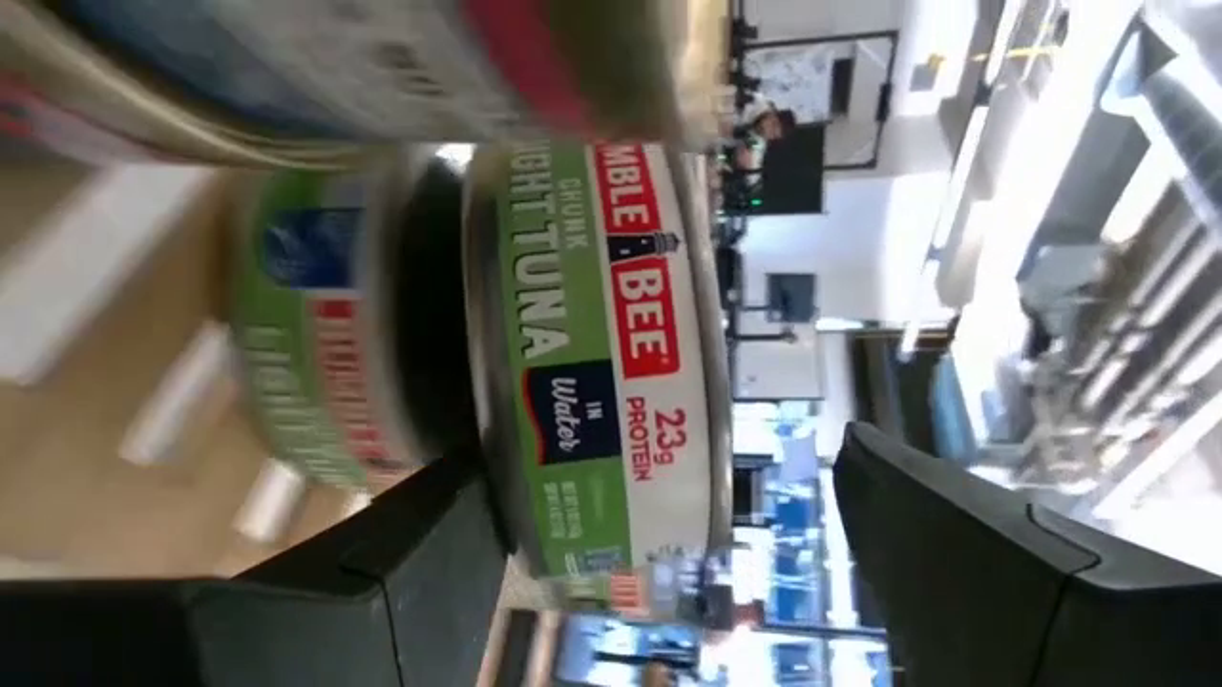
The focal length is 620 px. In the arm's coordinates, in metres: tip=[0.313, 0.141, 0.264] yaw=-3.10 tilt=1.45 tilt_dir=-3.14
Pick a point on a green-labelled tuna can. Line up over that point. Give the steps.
Green-labelled tuna can: pixel (592, 363)
Going straight down, the gripper lands at: (217, 428)
Error right in the image ≈ -0.017 m, ignoring height (the point only appears right of the landing spot because of the viewpoint)
Error up in the image ≈ 0.026 m
Image right, in the arm's axes = (cos(yaw), sin(yaw)) = (cos(-3.10), sin(-3.10)) = (-0.999, -0.042)
Image up, in the arm's axes = (-sin(yaw), cos(yaw)) = (0.042, -0.999)
Move = error right × image right + error up × image up = -0.017 × (-0.999, -0.042) + 0.026 × (0.042, -0.999) = (0.018, -0.025) m
Goal = tip + move = (0.313, 0.141) + (0.018, -0.025) = (0.331, 0.116) m
Distance to move = √(0.018² + (-0.025)²) = 0.031 m
Already lined up (within 0.02 m)? 0.031 ≥ 0.02, so no
